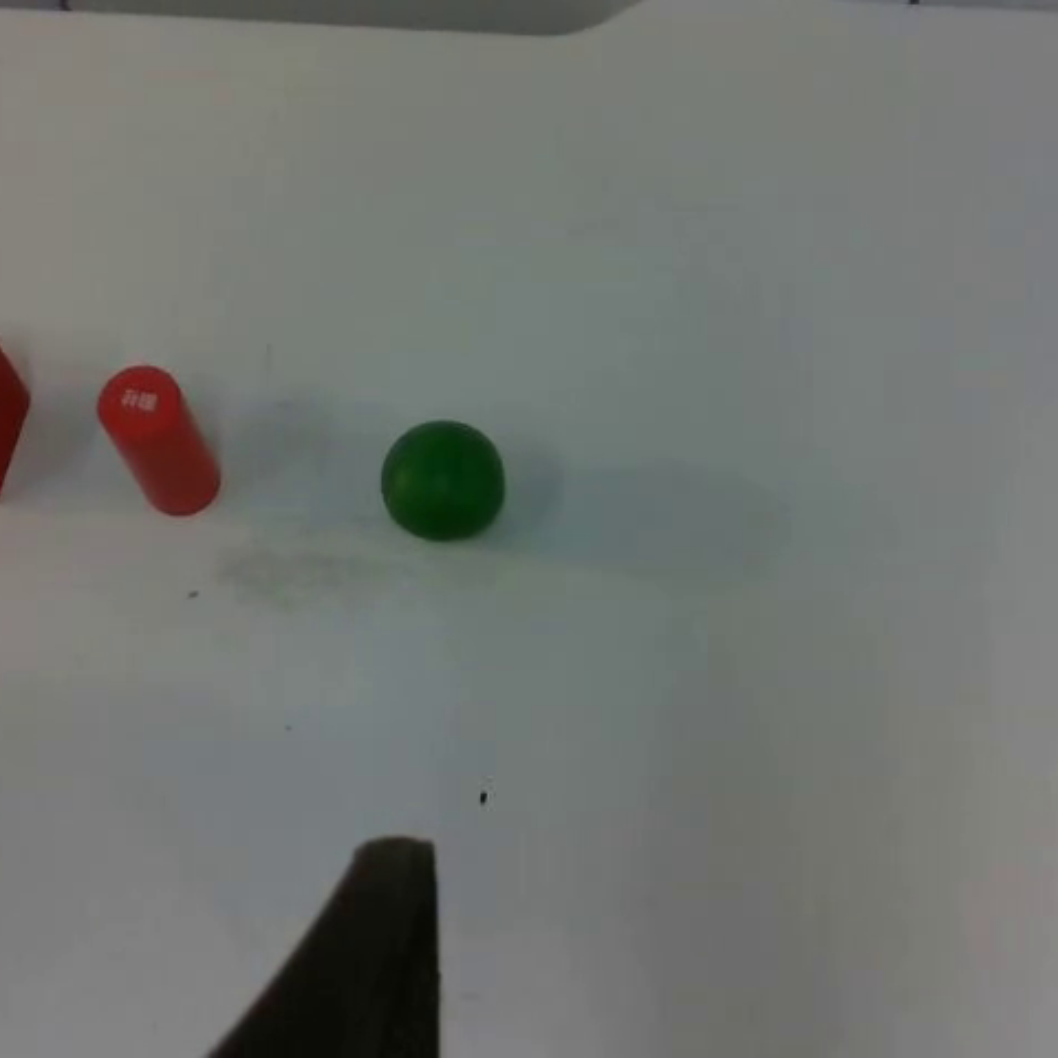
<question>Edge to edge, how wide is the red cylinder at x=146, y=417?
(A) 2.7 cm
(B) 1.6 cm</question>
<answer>A</answer>
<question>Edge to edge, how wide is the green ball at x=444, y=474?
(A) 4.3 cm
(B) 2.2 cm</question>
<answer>A</answer>
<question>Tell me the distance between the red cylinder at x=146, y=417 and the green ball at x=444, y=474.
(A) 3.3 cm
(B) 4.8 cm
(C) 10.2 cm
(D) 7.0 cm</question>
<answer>C</answer>
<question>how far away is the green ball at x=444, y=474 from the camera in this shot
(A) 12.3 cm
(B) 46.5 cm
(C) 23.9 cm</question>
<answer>B</answer>
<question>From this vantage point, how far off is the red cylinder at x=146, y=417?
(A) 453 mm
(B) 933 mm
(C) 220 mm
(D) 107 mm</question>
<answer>A</answer>
